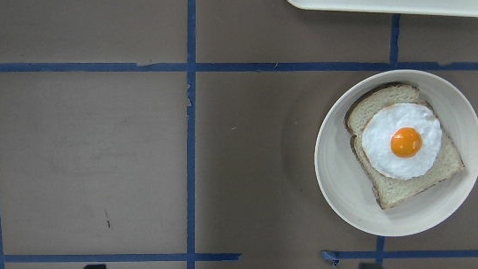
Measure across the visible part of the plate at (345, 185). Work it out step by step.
True span ≈ 19.9 cm
Edge pixels: (396, 71), (396, 235)
Span in pixels = 235 - 71 = 164 px
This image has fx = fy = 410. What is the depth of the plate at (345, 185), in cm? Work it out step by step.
Distance from the camera = focal length · true span / span in pixels = 410 · 19.9 / 164 = 49.7 cm
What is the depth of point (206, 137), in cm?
49.9
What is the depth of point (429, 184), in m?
0.491
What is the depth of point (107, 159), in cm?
50.1
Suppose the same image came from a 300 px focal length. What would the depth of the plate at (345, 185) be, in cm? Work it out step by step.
Distance from the camera = focal length · true span / span in pixels = 300 · 19.9 / 164 = 36.4 cm
